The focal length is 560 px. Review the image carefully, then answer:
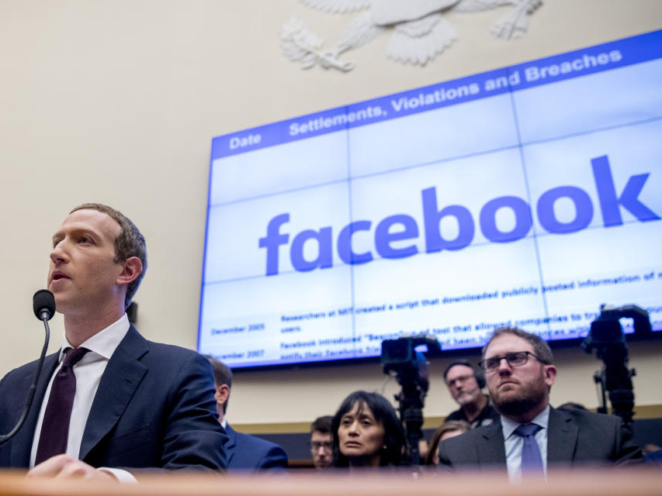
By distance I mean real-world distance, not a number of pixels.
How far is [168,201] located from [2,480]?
3574 mm

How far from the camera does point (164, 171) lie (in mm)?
3877

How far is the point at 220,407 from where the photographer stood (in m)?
2.32

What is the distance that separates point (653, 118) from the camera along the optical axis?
2540mm

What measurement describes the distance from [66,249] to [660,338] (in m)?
2.31

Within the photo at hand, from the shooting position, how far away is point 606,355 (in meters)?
1.98

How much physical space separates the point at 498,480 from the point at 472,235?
2551 millimetres

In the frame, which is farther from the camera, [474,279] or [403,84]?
[403,84]

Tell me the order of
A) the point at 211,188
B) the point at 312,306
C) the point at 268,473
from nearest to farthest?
the point at 268,473, the point at 312,306, the point at 211,188

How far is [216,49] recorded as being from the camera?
404cm

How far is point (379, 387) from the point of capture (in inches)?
112

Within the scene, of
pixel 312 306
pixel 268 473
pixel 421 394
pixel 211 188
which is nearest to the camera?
pixel 268 473

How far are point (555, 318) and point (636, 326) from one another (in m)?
0.35

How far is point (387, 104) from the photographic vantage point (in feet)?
10.6

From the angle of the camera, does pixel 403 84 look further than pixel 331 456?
Yes

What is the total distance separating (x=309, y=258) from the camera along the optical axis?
308 cm

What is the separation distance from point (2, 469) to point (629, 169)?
2586mm

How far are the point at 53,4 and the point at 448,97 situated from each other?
3.71m

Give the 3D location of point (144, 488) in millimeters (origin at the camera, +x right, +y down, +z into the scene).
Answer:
(-108, 140, 325)

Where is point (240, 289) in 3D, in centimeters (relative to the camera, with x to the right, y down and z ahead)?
(-51, 24, 318)

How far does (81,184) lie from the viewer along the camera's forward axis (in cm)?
407

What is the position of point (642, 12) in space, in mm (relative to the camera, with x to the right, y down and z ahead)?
(1640, -1241, 2888)

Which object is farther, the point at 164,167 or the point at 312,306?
the point at 164,167
